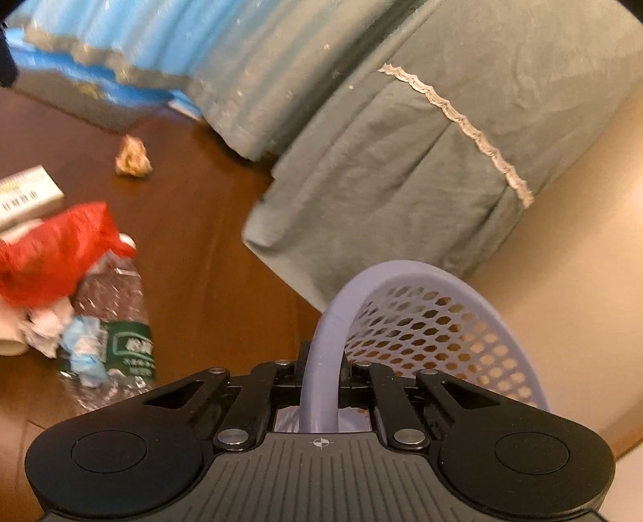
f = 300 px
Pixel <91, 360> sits nineteen centimetres from the camera.
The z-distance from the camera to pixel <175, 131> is sixty centimetres.
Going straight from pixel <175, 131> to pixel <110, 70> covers thirty-two centimetres.
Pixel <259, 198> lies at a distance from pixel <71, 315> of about forty-seven centimetres.
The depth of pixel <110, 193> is thirty-seven centimetres.
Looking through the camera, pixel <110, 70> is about fifty-two centimetres away.
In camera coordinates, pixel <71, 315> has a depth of twenty-two centimetres.
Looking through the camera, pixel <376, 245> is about forty-six centimetres away.
